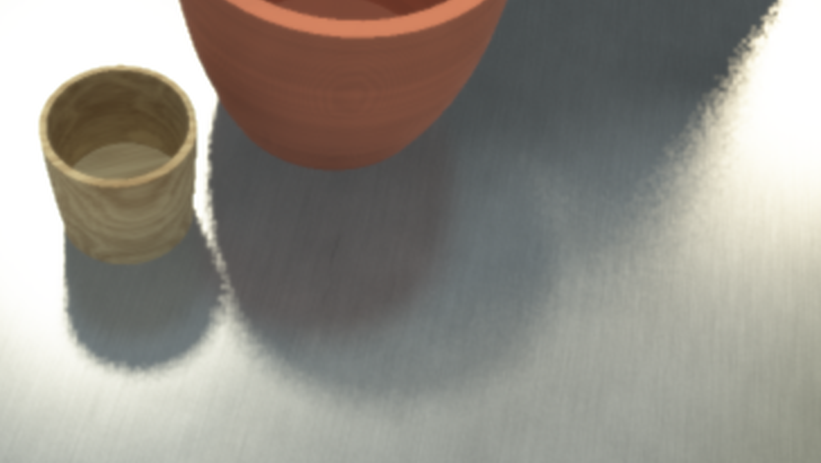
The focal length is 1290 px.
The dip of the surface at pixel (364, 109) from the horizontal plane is 81°.
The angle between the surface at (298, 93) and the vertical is 7°.
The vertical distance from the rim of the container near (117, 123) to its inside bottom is 2.4 centimeters.
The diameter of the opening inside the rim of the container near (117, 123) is 3.0 centimeters.
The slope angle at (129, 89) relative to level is 89°.
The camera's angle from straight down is 36°.
